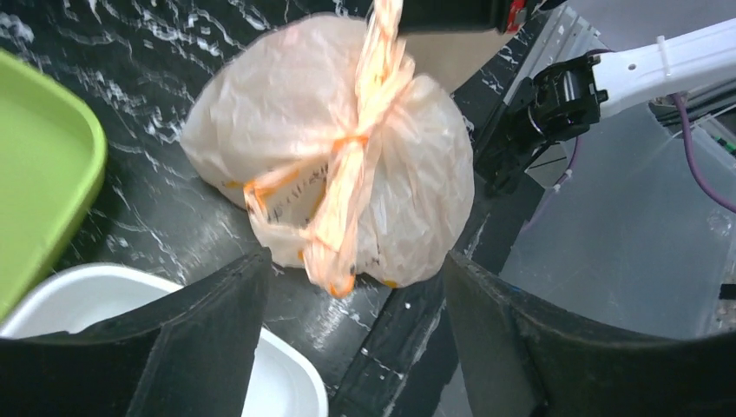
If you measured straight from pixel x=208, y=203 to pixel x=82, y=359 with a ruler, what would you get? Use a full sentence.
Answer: The direct distance between pixel x=208, y=203 and pixel x=82, y=359 works out to 40.3 cm.
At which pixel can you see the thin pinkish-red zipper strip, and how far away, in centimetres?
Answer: I can't see the thin pinkish-red zipper strip here.
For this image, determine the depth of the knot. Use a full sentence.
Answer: From the look of it, the knot is 22.8 cm from the camera.
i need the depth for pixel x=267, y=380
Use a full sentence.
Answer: Seen from the camera, pixel x=267, y=380 lies at a depth of 39.2 cm.
